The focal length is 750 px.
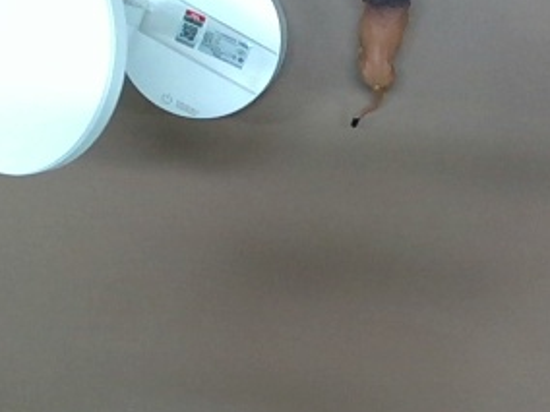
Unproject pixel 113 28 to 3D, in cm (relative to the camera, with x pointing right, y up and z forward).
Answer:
(-6.5, 7.2, 31.1)

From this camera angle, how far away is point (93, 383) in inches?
26.02

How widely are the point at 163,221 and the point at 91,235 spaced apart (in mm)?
59

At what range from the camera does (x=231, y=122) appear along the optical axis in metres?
0.582

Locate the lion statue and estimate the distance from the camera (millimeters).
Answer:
(382, 39), 498 millimeters

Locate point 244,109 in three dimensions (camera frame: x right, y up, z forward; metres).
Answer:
(-0.022, 0.074, 0.578)

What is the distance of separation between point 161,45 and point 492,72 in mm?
242

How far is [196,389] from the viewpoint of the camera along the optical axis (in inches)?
25.61

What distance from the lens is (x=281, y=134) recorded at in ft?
1.901

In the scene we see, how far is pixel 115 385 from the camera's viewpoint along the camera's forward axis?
65.9cm

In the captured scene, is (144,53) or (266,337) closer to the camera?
(144,53)

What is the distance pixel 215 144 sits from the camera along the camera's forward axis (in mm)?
588

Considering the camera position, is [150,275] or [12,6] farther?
[150,275]

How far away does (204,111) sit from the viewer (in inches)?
21.51

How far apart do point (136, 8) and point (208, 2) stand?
0.167ft

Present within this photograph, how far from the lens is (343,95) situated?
1.852ft

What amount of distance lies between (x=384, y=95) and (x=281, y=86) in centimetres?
7.8

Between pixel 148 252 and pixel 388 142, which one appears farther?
pixel 148 252

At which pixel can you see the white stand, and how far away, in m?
[204,35], 0.542 m
